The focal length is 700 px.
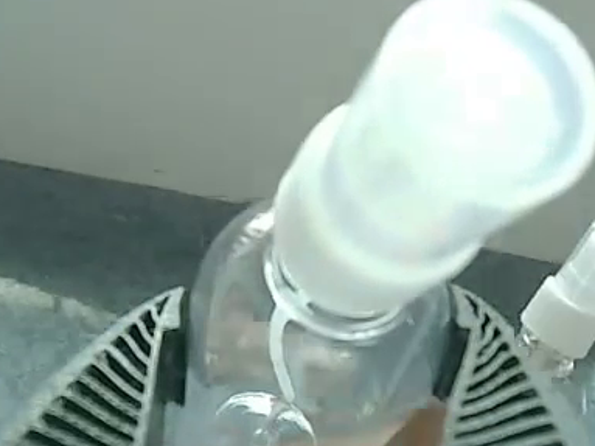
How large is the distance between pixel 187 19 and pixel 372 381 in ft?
1.09

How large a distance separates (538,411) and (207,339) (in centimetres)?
4.9

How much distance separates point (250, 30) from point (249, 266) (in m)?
0.32

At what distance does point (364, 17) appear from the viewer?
1.286 ft

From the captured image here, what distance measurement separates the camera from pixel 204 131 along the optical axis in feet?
1.44

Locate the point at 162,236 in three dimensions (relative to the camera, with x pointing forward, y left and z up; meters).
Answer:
(0.416, 0.080, -0.008)

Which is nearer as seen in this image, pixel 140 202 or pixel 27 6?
pixel 27 6

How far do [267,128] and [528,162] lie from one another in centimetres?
37.5

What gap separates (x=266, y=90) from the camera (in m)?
0.42

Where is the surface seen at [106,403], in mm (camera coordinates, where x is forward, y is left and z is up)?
(94, 25, -24)

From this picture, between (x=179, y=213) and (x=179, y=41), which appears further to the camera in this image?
(x=179, y=213)

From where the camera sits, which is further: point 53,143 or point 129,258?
point 53,143

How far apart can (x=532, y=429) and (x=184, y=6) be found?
0.35m

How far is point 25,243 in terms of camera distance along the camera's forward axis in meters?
0.39

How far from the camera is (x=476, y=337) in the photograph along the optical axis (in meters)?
0.11

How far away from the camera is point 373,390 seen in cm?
10.8

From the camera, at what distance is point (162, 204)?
0.44 m

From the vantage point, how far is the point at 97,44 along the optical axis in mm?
411

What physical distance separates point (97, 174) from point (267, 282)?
37.8cm

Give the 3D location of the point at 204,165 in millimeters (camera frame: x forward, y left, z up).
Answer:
(450, 60, 37)

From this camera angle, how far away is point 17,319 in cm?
34.1
